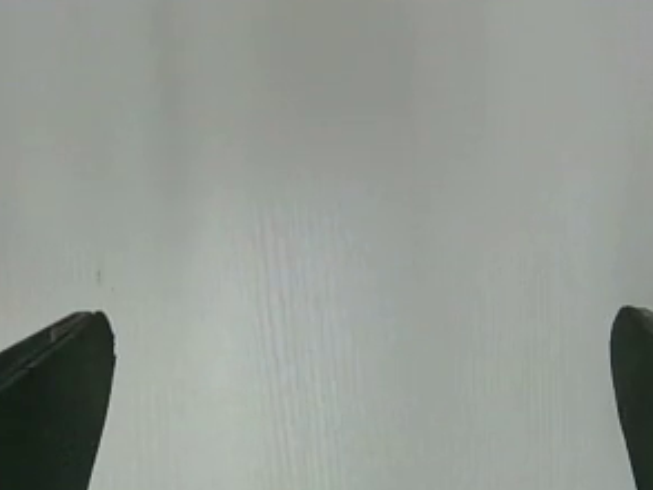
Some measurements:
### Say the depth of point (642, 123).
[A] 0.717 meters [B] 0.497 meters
[B]

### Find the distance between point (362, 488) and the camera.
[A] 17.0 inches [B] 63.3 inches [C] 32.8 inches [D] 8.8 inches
[A]

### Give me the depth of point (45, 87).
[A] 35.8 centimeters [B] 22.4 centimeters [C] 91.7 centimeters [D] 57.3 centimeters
[A]

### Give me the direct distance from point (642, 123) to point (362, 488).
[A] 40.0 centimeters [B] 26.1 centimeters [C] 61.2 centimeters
[B]

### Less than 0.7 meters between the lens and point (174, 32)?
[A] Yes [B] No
[A]

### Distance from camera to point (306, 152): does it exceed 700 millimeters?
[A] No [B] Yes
[A]

